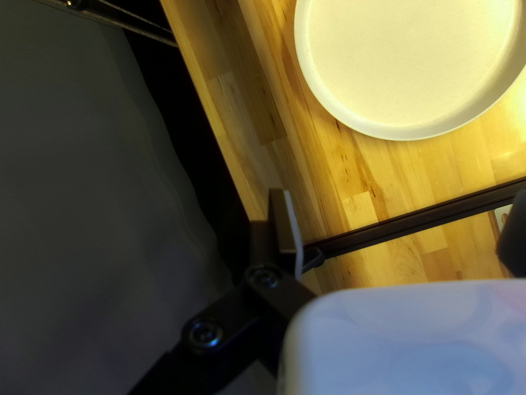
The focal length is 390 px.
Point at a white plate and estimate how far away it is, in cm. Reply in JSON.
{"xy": [403, 131], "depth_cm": 44.8}
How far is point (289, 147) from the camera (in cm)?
48.0
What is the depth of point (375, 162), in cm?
47.2
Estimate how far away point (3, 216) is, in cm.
35.3
